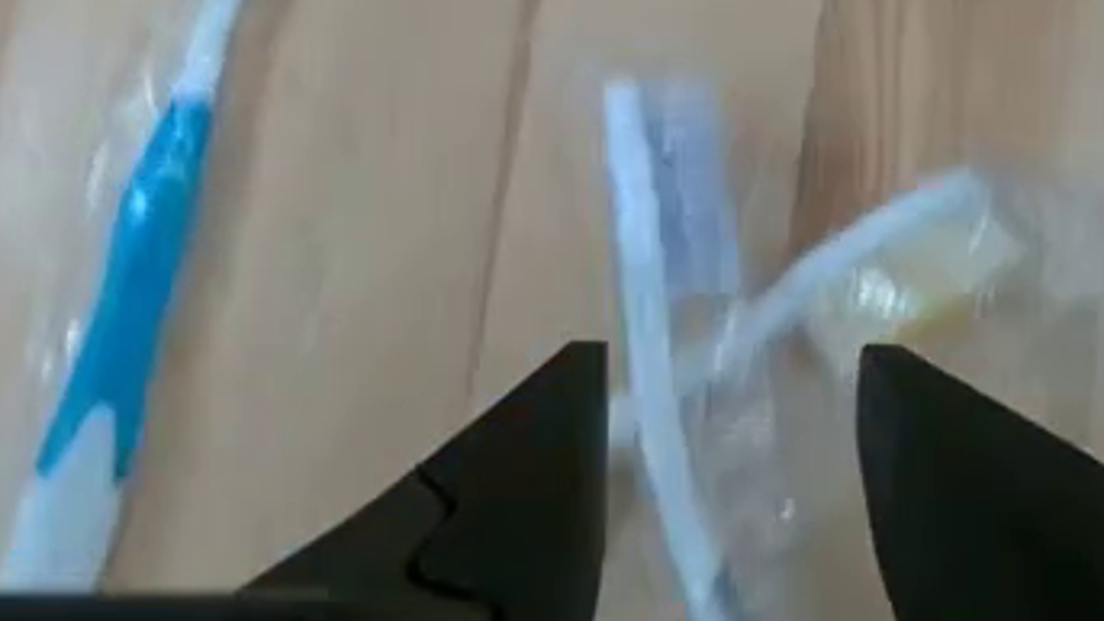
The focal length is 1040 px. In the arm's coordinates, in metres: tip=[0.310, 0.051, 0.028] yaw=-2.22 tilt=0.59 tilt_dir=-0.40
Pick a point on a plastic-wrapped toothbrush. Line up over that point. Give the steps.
Plastic-wrapped toothbrush: pixel (674, 213)
Going straight down, the gripper lands at: (755, 388)
Gap right in the image ≈ -0.012 m
Gap up in the image ≈ 0.025 m
Image right, in the arm's axes = (cos(yaw), sin(yaw)) = (cos(-2.22), sin(-2.22)) = (-0.605, -0.797)
Image up, in the arm's axes = (-sin(yaw), cos(yaw)) = (0.797, -0.605)
Move = gap right × image right + gap up × image up = -0.012 × (-0.605, -0.797) + 0.025 × (0.797, -0.605) = (0.027, -0.006) m
Goal = tip + move = (0.310, 0.051) + (0.027, -0.006) = (0.337, 0.045) m
Length of the move = √(0.027² + (-0.006)²) = 0.028 m
Lined up before moving (within 0.02 m)? 0.028 ≥ 0.02, so no
